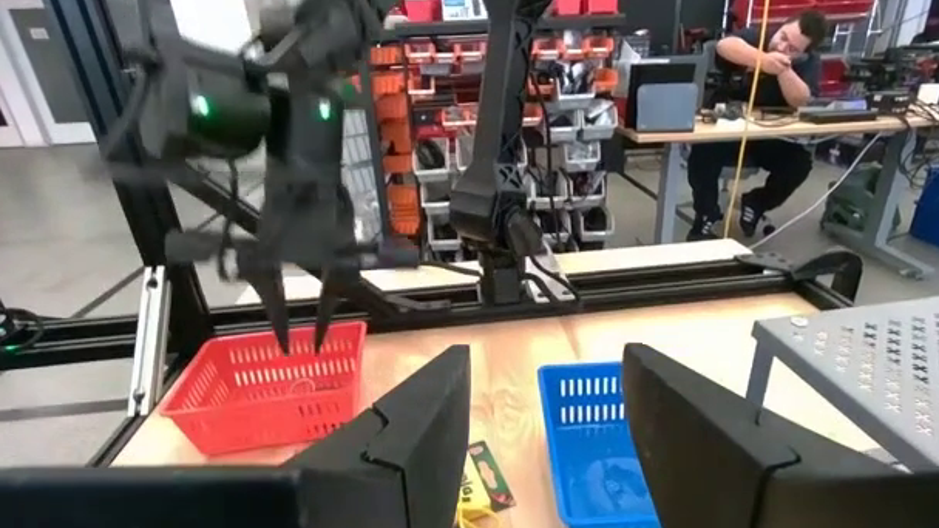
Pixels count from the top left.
Tell me whether the blue basket at (581, 484) is left or right of the end effector. Answer in a sentence. -> Relative to my fingers, the blue basket at (581, 484) is on my right.
Forward distance along the tool axis, fingertips to the grey stand at (890, 358)? Use cm. No need to be exact. Answer in a sentence. -> Depth-wise, along the approach, the grey stand at (890, 358) lies in front of the fingers by 14 centimetres.
Find the depth of the blue basket at (581, 484). Use cm. No need to be exact. Answer in a sentence. -> Relative to the camera, the blue basket at (581, 484) sits at a depth of 38 centimetres.
For alignment with the grey stand at (890, 358), is a left correction of the hand required? Write 1 for yes and 0 for no. -> 0
Find how much the blue basket at (581, 484) is above or below the end effector axis, per the wrist camera. Use cm. No need to be exact. Answer in a sentence. -> In the tool frame, the up-or-down offset from the tool line to the blue basket at (581, 484) is 22 centimetres down.
